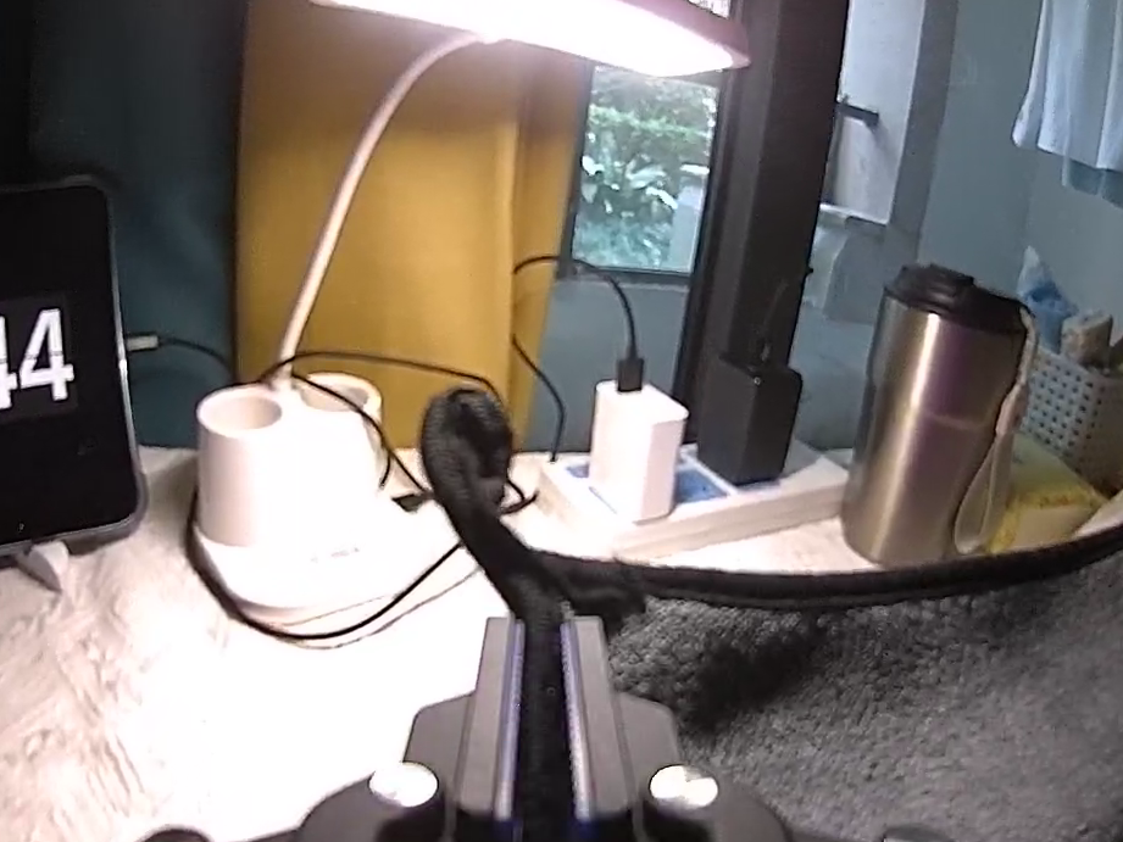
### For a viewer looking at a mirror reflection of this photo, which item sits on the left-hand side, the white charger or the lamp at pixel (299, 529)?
the white charger

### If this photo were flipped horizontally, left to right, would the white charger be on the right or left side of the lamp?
left

